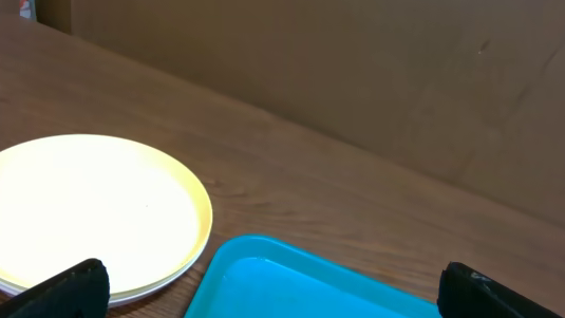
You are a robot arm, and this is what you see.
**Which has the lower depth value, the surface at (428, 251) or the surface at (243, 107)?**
surface at (428, 251)

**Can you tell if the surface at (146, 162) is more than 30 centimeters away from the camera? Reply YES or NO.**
YES

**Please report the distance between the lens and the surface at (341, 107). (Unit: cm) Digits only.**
60.4

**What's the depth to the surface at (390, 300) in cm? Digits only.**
32.8

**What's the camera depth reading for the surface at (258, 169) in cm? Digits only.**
45.5

